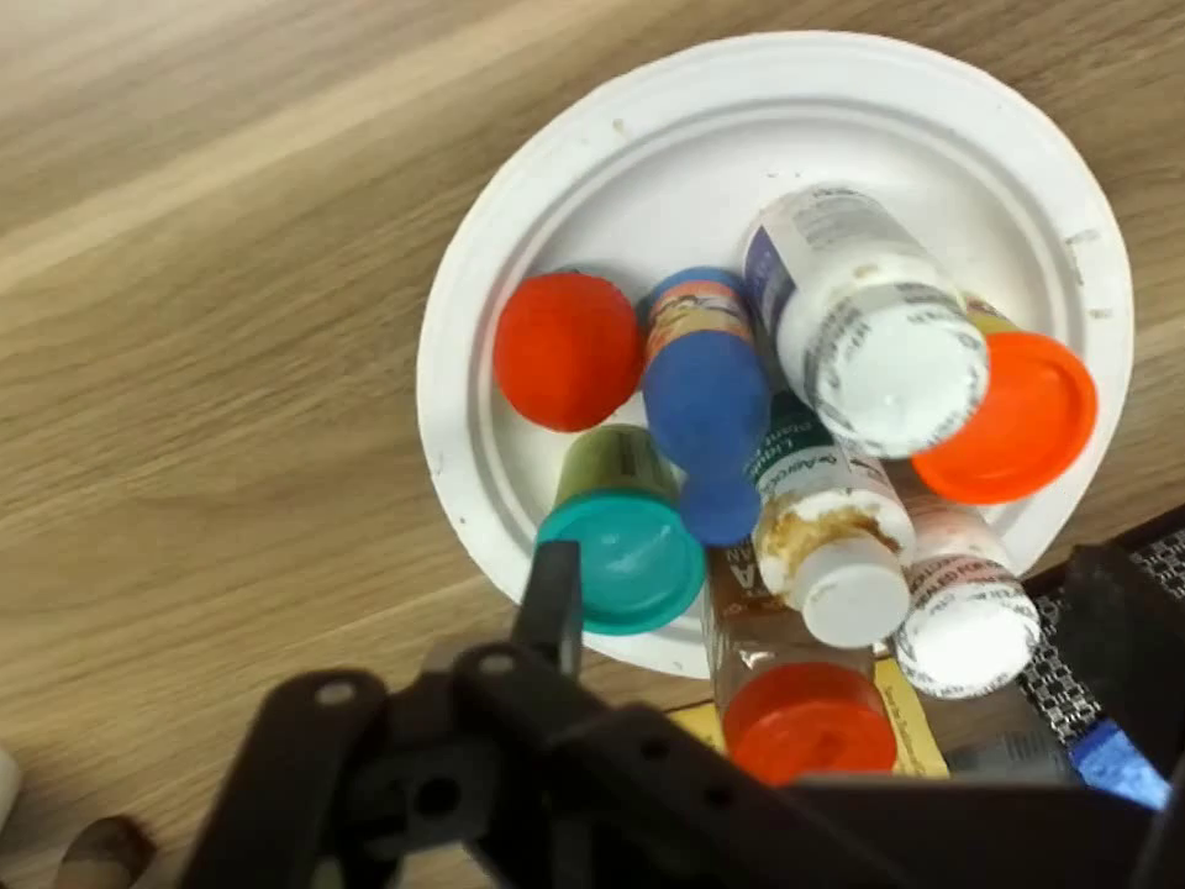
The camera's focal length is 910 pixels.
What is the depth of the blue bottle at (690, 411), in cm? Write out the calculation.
True size ≈ 3.3 cm
Opposite edges: (646, 423), (772, 391)
Size in pixels = √((772 − 646)² + (423 − 391)²) = 130 px
Distance from the camera = focal length × true size / size in pixels = 910 × 3.3 / 130 = 23.1 cm
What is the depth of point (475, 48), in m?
0.242
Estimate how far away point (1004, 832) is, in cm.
8.9
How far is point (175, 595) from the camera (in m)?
0.327
